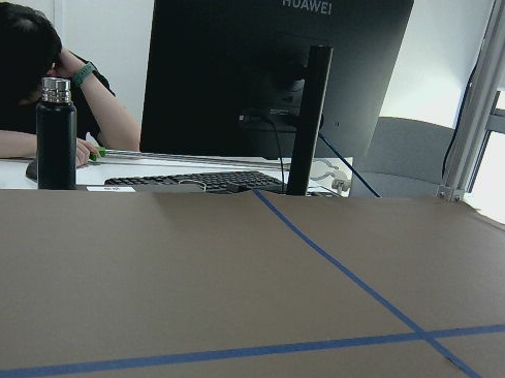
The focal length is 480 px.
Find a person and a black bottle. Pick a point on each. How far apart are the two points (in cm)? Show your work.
Person: at (14, 83), depth ≈ 115.4 cm
Black bottle: at (56, 134), depth ≈ 86.0 cm
Difference in the image plane ≈ 27.5 cm
Depth difference = 115.4 - 86.0 = 29.4 cm
Total distance = √(difference in the image plane² + depth difference²) = √(27.5² + 29.4²) = 40.3 cm
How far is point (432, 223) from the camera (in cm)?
72.9
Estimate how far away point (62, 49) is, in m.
1.21
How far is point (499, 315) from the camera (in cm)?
47.0
